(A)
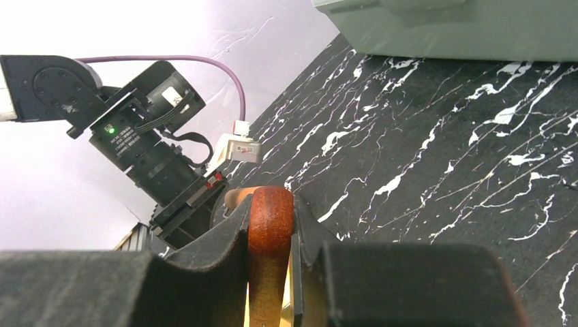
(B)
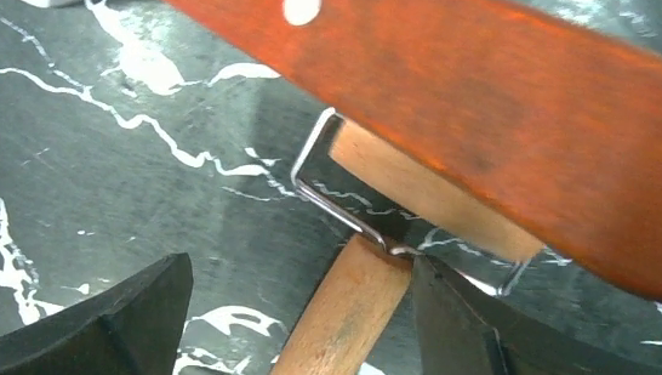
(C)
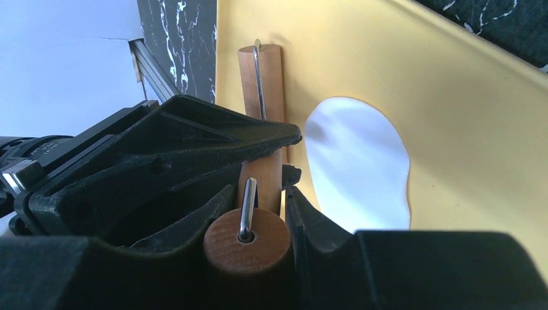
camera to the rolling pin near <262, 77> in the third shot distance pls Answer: I'd estimate 198 mm.
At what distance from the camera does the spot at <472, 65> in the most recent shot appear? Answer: 113 mm or so.
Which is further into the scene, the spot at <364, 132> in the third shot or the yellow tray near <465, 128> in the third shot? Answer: Looks like the spot at <364, 132> in the third shot.
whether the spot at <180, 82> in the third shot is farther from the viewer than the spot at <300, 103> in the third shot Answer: Yes
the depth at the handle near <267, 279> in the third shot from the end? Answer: 100 mm, roughly.
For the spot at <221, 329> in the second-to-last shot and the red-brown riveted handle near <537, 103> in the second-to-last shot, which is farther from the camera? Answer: It's the spot at <221, 329> in the second-to-last shot.
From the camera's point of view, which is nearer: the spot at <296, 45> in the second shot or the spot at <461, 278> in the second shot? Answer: The spot at <296, 45> in the second shot is closest.
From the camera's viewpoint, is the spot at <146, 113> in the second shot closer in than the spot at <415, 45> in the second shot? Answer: No
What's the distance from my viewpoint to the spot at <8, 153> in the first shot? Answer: Roughly 525 mm.
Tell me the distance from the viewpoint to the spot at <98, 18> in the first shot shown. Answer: About 501 mm from the camera.
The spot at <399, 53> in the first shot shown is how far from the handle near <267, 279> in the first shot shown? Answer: They're about 371 mm apart.
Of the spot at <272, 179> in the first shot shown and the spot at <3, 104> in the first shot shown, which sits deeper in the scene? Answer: The more distant is the spot at <272, 179> in the first shot shown.
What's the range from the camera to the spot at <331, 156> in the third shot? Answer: That's 200 mm.
